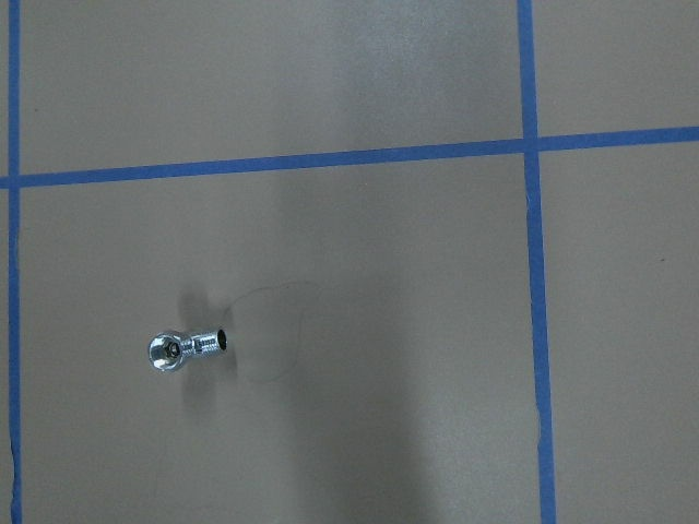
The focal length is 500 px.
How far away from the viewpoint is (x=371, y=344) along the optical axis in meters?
0.370

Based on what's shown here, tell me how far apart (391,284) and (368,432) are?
0.110 metres

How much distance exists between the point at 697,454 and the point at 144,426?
0.398 metres

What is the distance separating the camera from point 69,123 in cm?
40.4

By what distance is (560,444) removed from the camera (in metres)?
0.352

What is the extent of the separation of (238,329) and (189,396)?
2.56 inches

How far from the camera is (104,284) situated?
0.396m

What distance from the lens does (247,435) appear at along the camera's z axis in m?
0.379

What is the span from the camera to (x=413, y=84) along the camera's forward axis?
37.1 cm

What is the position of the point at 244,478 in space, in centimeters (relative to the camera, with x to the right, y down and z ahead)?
(-7.9, 16.5, 37.9)

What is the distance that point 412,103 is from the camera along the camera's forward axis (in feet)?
1.217

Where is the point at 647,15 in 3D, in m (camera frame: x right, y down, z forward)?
(0.209, -0.172, 0.352)

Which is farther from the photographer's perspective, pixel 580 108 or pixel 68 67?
pixel 68 67

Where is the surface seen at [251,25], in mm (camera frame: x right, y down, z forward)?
(-75, -181, 387)

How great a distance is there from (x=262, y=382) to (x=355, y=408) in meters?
0.072

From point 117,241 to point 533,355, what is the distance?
1.067 ft

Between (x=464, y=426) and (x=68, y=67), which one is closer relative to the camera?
(x=464, y=426)

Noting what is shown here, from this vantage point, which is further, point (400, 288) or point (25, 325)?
point (25, 325)

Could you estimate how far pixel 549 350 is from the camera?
355 mm

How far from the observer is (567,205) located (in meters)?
0.356

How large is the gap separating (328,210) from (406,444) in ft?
0.594
